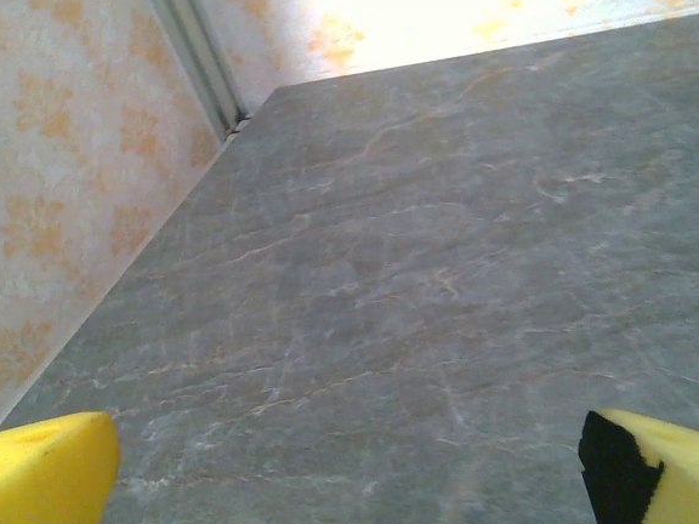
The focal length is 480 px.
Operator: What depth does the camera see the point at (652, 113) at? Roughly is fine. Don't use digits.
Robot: twelve inches
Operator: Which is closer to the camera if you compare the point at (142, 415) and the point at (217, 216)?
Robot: the point at (142, 415)
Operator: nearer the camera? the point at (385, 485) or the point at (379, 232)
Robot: the point at (385, 485)
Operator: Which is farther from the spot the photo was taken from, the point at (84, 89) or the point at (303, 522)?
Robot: the point at (84, 89)
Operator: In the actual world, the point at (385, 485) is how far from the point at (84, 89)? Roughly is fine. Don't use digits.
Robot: fifteen inches
